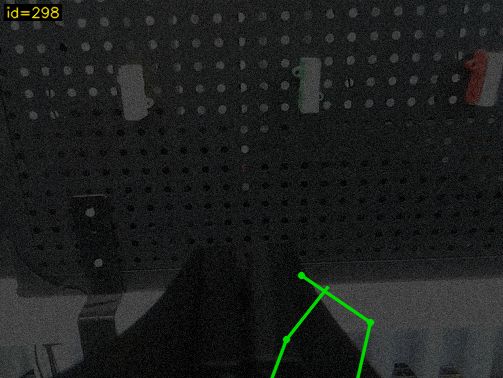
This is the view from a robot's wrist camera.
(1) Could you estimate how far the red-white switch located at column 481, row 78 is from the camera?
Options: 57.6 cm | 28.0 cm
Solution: 28.0 cm
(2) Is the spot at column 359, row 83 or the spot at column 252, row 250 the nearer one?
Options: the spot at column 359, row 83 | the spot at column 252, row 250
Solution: the spot at column 252, row 250
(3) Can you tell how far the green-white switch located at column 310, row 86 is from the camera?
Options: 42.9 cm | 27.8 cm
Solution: 27.8 cm
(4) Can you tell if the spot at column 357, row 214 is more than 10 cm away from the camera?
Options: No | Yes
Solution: Yes
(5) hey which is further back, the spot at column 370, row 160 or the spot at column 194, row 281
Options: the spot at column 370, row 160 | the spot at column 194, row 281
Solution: the spot at column 370, row 160
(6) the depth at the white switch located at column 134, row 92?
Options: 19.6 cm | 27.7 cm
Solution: 27.7 cm
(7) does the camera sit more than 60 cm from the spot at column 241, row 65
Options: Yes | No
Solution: No
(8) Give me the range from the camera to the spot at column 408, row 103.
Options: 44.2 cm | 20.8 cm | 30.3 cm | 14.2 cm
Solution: 30.3 cm
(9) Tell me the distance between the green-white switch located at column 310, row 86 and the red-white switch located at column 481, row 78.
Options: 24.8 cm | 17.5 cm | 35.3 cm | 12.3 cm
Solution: 12.3 cm
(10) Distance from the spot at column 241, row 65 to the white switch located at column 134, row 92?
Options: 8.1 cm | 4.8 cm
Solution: 8.1 cm
